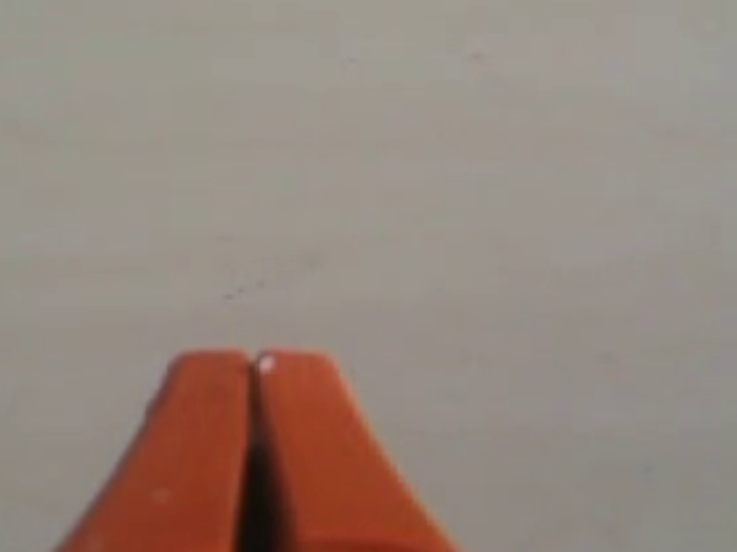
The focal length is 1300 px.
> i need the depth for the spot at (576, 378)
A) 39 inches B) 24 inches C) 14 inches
C)
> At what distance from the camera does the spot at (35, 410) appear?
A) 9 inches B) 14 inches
B)
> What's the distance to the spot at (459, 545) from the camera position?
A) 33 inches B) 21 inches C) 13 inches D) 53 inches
C)
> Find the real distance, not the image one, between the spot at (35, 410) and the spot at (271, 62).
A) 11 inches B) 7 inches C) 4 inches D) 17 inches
B)
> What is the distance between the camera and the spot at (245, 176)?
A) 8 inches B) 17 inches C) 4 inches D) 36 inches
B)
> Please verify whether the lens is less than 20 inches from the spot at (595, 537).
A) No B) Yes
B)
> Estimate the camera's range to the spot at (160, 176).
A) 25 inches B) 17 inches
B)
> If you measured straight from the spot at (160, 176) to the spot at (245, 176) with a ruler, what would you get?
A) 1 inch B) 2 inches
A)
